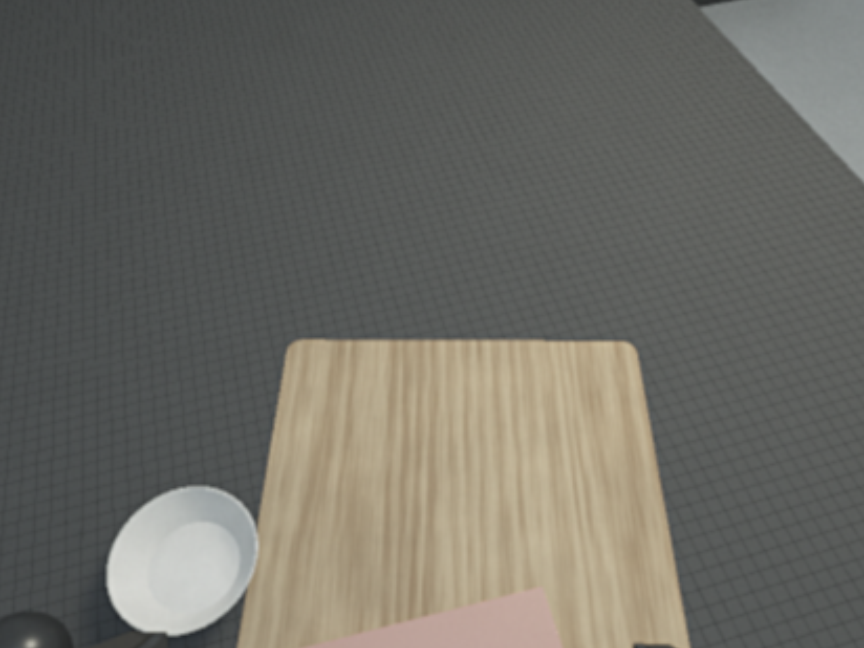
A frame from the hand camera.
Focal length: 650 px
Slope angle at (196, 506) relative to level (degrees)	52
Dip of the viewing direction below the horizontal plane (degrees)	53
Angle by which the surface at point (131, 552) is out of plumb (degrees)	37
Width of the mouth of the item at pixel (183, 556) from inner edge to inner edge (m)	0.097
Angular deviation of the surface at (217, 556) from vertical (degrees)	90
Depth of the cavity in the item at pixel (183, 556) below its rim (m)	0.022
